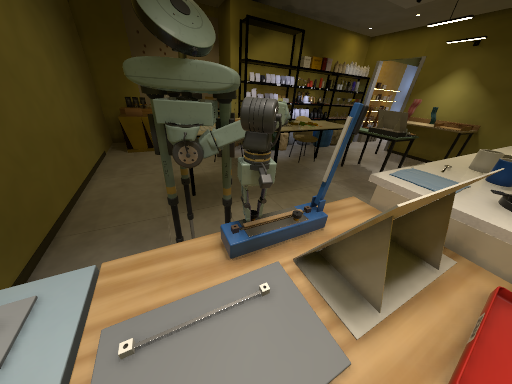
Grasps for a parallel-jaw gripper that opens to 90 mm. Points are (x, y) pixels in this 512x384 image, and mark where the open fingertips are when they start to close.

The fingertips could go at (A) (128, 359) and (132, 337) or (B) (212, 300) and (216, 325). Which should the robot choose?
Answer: B

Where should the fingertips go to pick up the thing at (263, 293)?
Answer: [[204, 307], [208, 324]]

